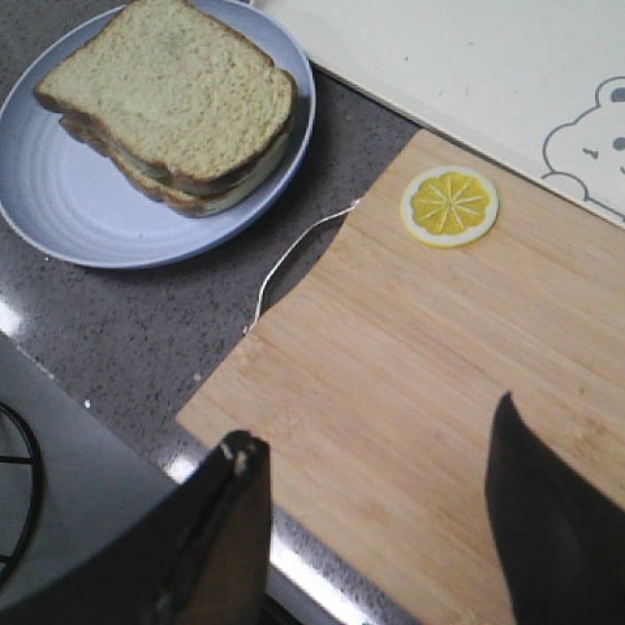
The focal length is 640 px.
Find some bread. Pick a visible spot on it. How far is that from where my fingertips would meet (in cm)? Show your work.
Where the fingertips would meet: pixel (378, 473), depth ~ 11.7 cm
Bread: pixel (171, 91), depth ~ 40.1 cm
Ahead = object depth - fingertip depth = 40.1 - 11.7 = 28.4 cm
Right of the fingertips ~ -12.2 cm
Down from the fingertips ~ -16.0 cm
Total distance = sqrt(ahead**2 + right**2 + down**2) = sqrt(28.4**2 + (-12.2)**2 + (-16.0)**2) = 34.8 cm
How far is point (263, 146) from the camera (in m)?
0.389
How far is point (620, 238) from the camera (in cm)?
36.5
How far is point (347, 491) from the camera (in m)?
0.328
